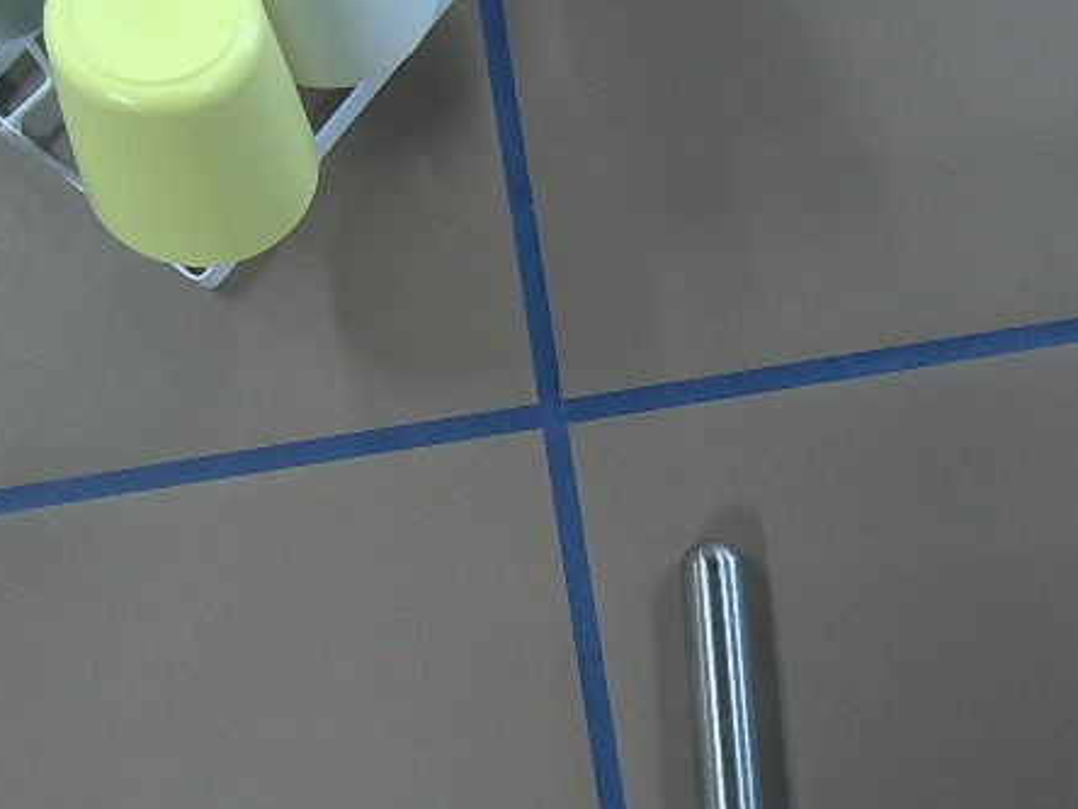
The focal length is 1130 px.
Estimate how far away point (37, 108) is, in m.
0.463
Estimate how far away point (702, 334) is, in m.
0.450
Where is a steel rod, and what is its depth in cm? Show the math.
Location: (732, 788)
Edges: (701, 788), (761, 784)
Apparent size = √((761 - 701)² + (788 - 784)²) = 60 px
Physical size ≈ 2.2 cm
Depth = focal length · physical size / apparent size = 1130 · 2.2 / 60 = 41.4 cm
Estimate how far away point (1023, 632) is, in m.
0.435
